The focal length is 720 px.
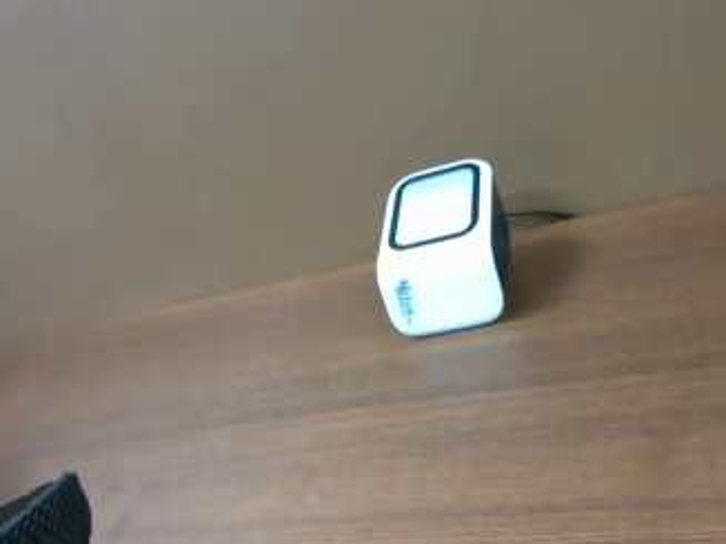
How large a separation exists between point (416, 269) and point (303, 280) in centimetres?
24.3

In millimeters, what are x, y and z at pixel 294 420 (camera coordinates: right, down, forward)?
(-46, 103, 510)

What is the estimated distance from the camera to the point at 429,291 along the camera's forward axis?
1.696 ft

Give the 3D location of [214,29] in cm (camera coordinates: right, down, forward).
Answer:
(-12.8, -21.3, 64.2)

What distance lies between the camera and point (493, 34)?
22.19 inches

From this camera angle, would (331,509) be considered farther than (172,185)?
No

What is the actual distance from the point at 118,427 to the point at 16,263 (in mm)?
359

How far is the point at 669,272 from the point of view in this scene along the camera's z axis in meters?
0.48

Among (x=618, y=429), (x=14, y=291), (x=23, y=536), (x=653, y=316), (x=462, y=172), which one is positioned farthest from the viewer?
(x=14, y=291)

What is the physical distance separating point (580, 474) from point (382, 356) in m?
0.21

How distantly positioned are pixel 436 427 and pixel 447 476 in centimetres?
4.6

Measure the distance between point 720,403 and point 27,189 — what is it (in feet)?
2.37

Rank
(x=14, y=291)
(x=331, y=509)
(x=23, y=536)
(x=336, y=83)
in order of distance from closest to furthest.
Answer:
1. (x=23, y=536)
2. (x=331, y=509)
3. (x=336, y=83)
4. (x=14, y=291)

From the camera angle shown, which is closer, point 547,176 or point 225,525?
point 225,525

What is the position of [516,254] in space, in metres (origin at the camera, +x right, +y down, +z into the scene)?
(0.132, -0.015, 0.604)

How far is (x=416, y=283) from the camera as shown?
51.7 centimetres

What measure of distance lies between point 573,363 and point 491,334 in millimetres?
79

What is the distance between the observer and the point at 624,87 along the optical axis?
55.0cm

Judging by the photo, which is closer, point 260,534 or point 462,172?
point 260,534

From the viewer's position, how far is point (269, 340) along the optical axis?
640 millimetres

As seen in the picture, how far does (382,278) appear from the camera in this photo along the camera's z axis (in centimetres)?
52.8

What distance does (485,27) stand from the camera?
563 millimetres

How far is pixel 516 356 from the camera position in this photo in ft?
1.54
